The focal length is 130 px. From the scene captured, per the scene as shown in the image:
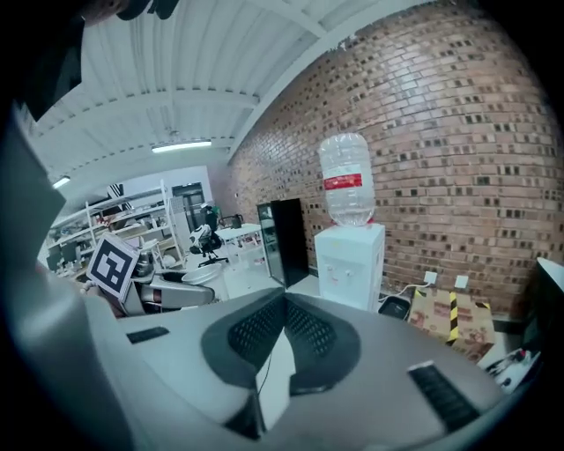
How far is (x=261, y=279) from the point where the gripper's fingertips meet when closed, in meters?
1.825

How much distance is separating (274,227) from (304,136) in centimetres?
100.2

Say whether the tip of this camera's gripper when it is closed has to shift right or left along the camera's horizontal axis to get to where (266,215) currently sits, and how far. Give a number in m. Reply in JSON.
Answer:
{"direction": "left", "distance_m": 0.182}

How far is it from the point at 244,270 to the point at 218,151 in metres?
3.188

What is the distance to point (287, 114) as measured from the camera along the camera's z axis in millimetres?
1291

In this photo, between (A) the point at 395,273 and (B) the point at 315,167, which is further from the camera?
(B) the point at 315,167

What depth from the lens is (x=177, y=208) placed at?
3.371 meters

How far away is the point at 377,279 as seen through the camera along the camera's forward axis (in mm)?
595

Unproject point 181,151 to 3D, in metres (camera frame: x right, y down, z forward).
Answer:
(-2.612, -1.830, 2.639)

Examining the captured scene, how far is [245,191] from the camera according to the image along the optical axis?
285.1cm

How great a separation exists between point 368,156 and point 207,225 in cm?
243.2

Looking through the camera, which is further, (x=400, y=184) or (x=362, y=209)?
(x=400, y=184)

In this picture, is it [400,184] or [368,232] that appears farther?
[400,184]

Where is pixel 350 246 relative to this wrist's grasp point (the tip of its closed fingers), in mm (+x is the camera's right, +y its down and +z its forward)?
(286, 41, 415)

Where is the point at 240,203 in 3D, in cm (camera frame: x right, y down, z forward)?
(-114.2, -54.4, 334.8)

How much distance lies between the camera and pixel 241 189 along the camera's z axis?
10.102 feet

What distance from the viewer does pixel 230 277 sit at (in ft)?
6.305

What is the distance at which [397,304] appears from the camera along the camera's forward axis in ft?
2.360

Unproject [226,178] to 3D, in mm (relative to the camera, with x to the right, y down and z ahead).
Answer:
(-1805, -1442, 3904)

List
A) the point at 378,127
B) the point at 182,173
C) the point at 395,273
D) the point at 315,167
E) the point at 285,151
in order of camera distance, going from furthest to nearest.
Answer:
the point at 182,173
the point at 285,151
the point at 315,167
the point at 395,273
the point at 378,127

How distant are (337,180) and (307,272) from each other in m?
1.372

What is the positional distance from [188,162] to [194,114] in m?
1.470

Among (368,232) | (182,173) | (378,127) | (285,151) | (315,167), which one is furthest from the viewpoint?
(182,173)

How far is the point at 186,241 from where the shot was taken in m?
3.535

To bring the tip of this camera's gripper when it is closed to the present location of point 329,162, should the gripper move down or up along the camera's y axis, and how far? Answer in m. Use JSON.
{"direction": "up", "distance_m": 0.328}

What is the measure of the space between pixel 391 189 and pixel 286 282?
1.339 m

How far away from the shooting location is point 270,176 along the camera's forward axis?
6.294 ft
